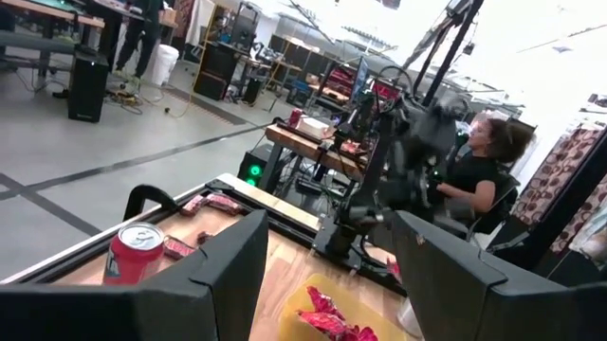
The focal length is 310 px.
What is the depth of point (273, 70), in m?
5.59
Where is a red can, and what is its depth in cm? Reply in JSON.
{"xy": [136, 252], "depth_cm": 37.9}
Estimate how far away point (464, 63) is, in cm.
461.0
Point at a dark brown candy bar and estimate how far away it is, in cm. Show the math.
Pixel: (218, 200)
Edges: (206, 196), (240, 210)
Size in the image = √((240 − 206)² + (210 − 196)²) = 37 px
True size ≈ 9.1 cm
Depth = focal length × true size ÷ size in the image = 310 × 9.1 ÷ 37 = 76.2 cm
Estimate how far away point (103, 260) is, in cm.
49.0
